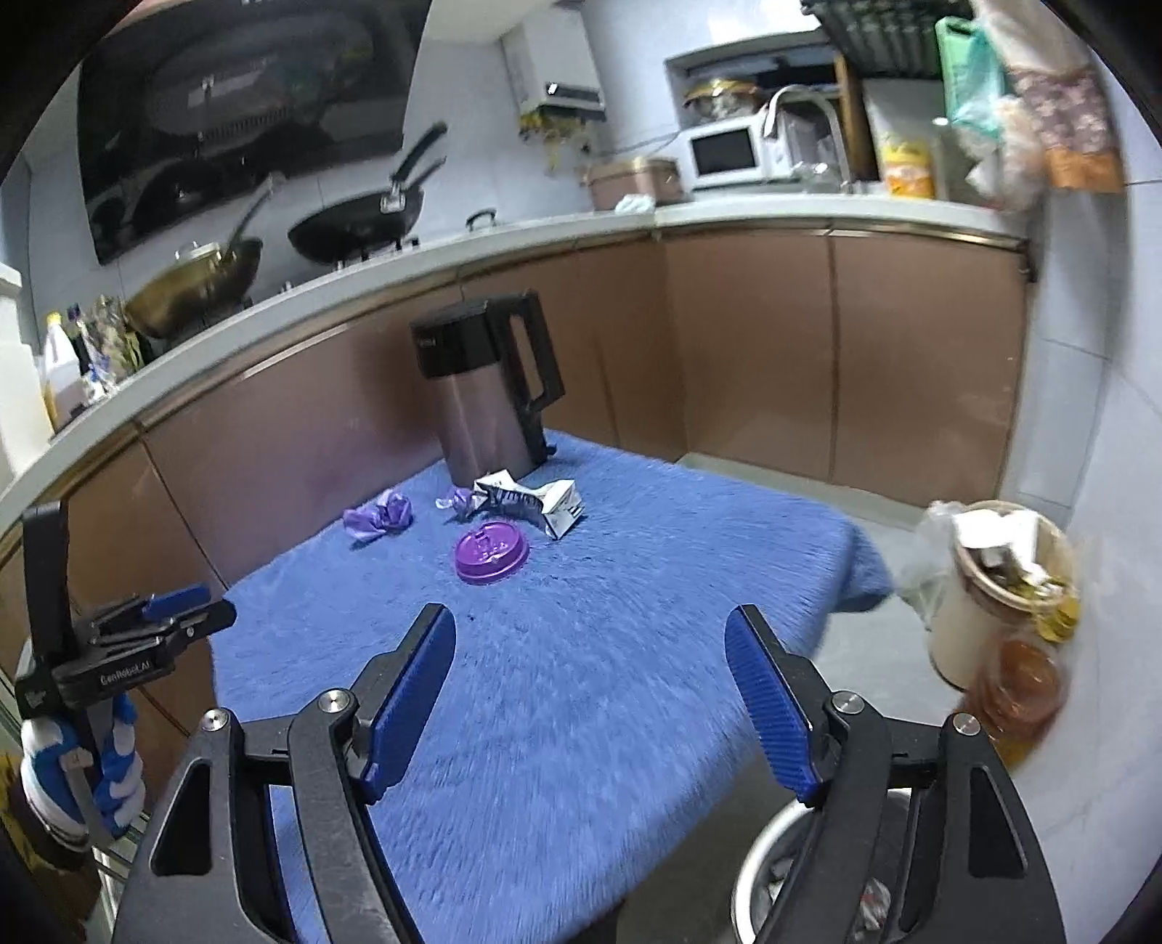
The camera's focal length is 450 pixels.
Prompt: Width across the round purple cup lid, please.
Options: 0.150 m | 0.078 m | 0.566 m | 0.292 m
Response: 0.078 m

Prompt: How far apart are the blue towel @ (587, 729) and the round purple cup lid @ (490, 552) in real space, point to point?
Options: 0.311 m | 0.216 m
Response: 0.216 m

Prompt: which of the round purple cup lid and the blue towel does the camera see from farther away
Options: the blue towel | the round purple cup lid
Response: the round purple cup lid

